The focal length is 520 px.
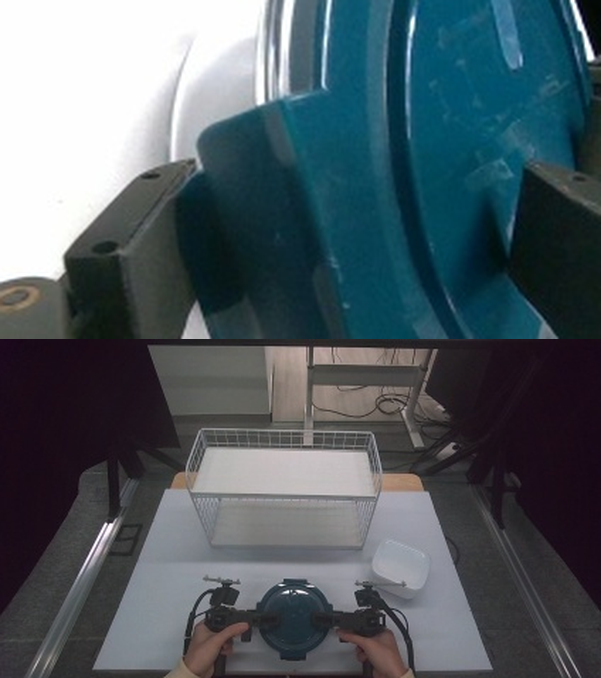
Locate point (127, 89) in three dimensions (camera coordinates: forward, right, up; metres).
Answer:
(0.140, -0.045, 0.021)

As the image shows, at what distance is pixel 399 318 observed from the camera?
8.2cm

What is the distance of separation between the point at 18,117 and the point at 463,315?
10.4cm

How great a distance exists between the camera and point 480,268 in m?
0.10

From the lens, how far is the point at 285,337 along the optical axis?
82mm

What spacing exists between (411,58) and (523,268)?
0.151 feet

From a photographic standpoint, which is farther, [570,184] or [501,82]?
[501,82]

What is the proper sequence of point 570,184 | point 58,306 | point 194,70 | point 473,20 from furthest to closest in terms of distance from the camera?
1. point 194,70
2. point 473,20
3. point 570,184
4. point 58,306

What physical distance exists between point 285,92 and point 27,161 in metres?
0.07

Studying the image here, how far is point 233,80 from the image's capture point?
0.536ft

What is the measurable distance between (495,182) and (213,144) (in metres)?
0.06

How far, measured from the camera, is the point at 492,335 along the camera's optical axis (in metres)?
0.10

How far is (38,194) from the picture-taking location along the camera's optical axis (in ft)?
0.39

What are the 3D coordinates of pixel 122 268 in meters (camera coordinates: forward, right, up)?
(0.071, -0.024, -0.014)

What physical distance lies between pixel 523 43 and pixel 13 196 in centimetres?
12.8

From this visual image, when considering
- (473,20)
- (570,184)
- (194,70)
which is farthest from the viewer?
(194,70)

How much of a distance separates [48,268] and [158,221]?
0.155 feet

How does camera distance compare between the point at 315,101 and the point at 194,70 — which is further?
the point at 194,70

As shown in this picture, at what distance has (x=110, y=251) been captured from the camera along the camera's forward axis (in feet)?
0.24

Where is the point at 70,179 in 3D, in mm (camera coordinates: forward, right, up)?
(123, -54, -3)

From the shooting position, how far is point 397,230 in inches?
3.36

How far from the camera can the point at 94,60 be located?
136 mm

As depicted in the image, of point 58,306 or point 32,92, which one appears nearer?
point 58,306
